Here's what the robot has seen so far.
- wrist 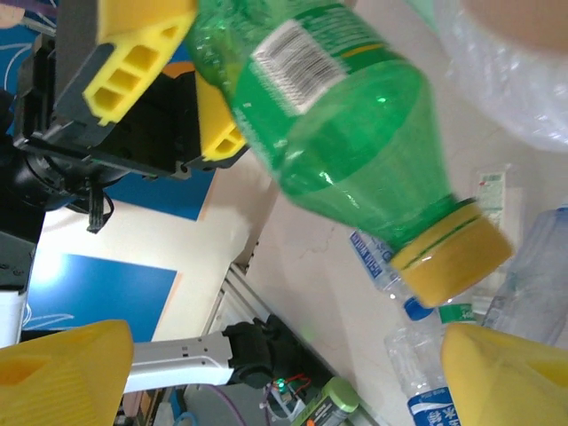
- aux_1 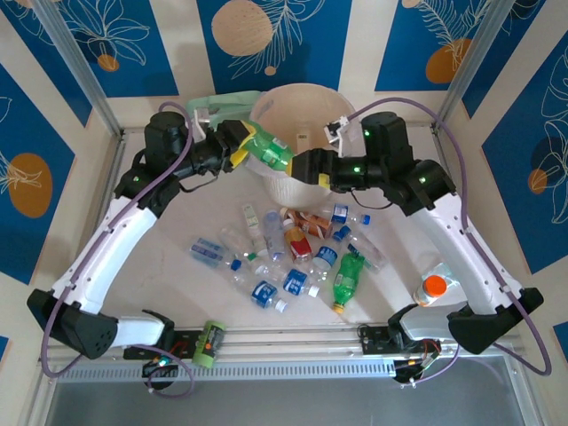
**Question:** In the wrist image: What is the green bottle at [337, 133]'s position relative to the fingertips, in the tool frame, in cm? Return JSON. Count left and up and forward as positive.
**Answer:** {"left_cm": -1.4, "up_cm": 4.8, "forward_cm": 2.8}

